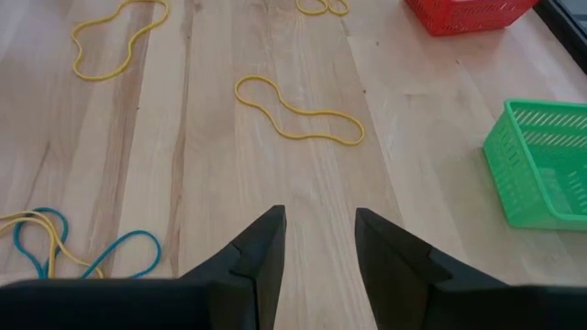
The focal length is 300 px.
[INFO] end effector to the green basket seen at (x=553, y=156) axial: 7.7 inches
[INFO] end effector to the red basket seen at (x=449, y=16) axial: 11.9 inches
[INFO] hand lateral shift for the red basket seen at (x=449, y=16): right by 6.9 inches
[INFO] Wrist image vertical direction from the gripper's centerline for the red basket seen at (x=449, y=16): up
[INFO] side shift to align with the green basket seen at (x=553, y=156): right by 10.1 inches
